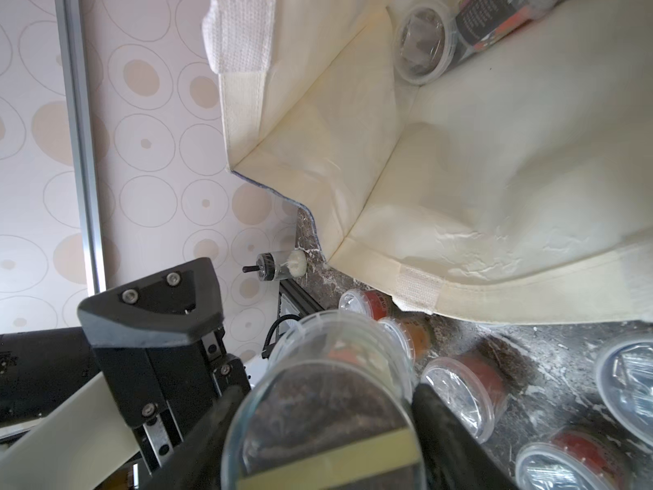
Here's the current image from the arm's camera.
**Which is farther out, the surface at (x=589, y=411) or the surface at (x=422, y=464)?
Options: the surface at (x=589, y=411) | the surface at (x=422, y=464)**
the surface at (x=589, y=411)

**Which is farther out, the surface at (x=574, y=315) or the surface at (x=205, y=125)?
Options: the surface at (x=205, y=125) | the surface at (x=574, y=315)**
the surface at (x=205, y=125)

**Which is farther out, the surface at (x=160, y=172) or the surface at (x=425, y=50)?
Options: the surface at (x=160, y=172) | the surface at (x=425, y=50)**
the surface at (x=160, y=172)

